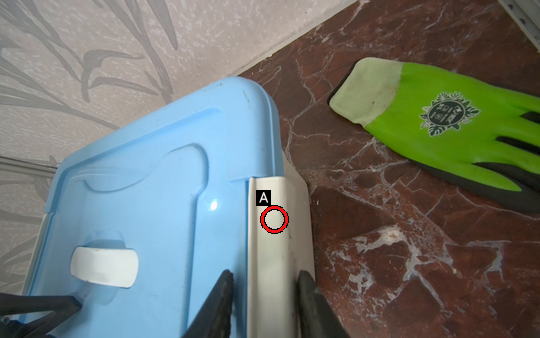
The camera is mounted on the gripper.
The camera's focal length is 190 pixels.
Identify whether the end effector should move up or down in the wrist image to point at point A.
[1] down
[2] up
2
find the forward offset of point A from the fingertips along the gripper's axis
1 centimeter
